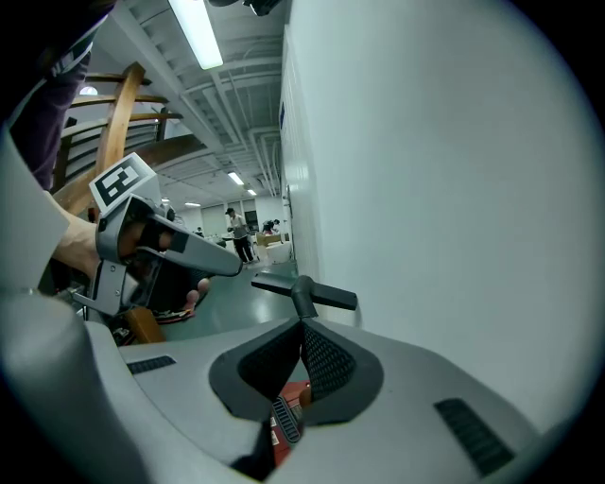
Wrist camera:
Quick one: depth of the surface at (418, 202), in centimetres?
14.1 cm or so.
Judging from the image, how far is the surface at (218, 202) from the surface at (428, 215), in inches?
~238.0 in
